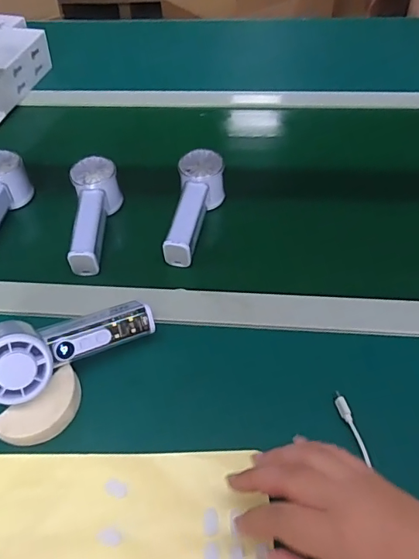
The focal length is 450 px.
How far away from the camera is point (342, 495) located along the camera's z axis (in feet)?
0.90

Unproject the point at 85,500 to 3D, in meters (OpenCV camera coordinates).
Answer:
(-0.094, 0.165, 0.348)

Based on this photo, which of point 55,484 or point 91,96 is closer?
point 55,484

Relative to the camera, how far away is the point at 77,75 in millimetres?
861

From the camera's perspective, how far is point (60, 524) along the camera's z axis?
1.112 feet

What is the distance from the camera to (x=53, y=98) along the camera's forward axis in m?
0.78

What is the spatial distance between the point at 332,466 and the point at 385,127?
0.79 meters

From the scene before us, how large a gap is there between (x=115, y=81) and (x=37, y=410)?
732mm

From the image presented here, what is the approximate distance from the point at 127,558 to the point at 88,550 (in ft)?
0.09

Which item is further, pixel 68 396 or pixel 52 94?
pixel 52 94

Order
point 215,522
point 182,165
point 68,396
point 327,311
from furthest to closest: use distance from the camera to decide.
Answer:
point 182,165, point 327,311, point 68,396, point 215,522

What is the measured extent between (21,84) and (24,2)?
3.771 ft

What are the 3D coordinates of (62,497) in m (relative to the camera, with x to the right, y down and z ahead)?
(-0.112, 0.163, 0.349)

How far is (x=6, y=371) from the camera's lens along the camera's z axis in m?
0.36

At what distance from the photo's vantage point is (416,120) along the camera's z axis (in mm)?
866

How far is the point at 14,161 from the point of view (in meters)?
0.56

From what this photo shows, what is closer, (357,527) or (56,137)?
(357,527)

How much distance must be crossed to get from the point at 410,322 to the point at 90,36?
0.78 meters

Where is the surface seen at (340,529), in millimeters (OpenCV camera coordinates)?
(70, 133, 258)

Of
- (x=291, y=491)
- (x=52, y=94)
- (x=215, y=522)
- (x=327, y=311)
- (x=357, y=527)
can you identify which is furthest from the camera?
(x=52, y=94)

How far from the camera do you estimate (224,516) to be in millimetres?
344

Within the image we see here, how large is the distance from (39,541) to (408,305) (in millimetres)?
385

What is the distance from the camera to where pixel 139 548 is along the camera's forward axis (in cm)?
33.5
